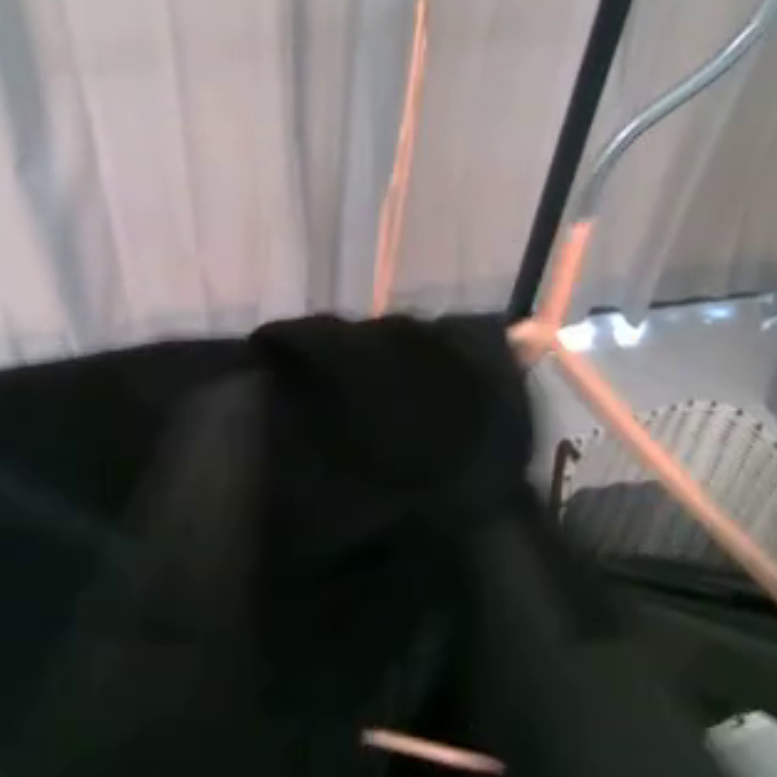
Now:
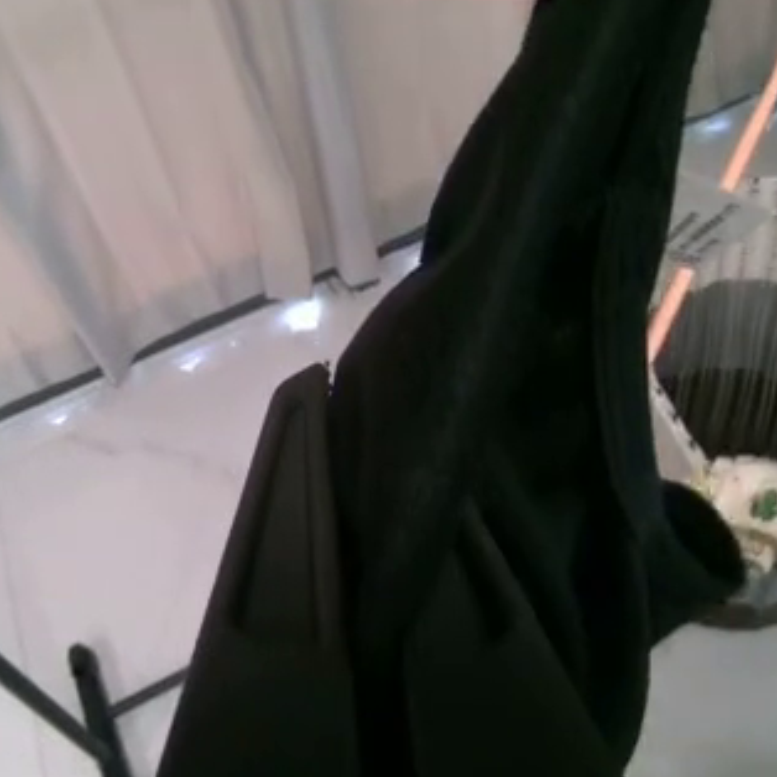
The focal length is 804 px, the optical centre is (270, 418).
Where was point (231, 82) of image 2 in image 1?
[276, 146]
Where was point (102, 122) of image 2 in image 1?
[145, 146]
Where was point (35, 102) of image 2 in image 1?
[87, 110]
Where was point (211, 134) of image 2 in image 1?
[245, 185]
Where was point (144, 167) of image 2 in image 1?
[173, 196]
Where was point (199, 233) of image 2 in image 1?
[207, 270]
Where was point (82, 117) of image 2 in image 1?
[127, 136]
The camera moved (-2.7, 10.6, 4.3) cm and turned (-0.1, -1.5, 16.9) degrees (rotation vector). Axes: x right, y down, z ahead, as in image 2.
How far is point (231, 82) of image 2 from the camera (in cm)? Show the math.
Same point in image 1: (276, 146)
Lens distortion: small
Without the rotation = (276, 146) rotated by (0.1, 1.5, -16.9) degrees = (217, 152)
Disparity in y = 152 - 82 = 70 px
Pixels from centre = 152 - 418 = -266 px
Depth = (focal length × move down - pixels from centre × move ahead) / disparity = (804 × 10.6 - (-266) × 4.3) / 70 = (8522.4 - (-1143.8)) / 70 = 9666.2 / 70 = 138.1 cm
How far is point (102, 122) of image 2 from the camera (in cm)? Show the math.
Same point in image 1: (145, 146)
Lens distortion: small
Without the rotation = (145, 146) rotated by (0.1, 1.5, -16.9) degrees = (93, 191)
Disparity in y = 191 - 122 = 69 px
Pixels from centre = 191 - 418 = -227 px
Depth = (focal length × move down - pixels from centre × move ahead) / disparity = (804 × 10.6 - (-227) × 4.3) / 69 = (8522.4 - (-976.1)) / 69 = 9498.5 / 69 = 137.7 cm
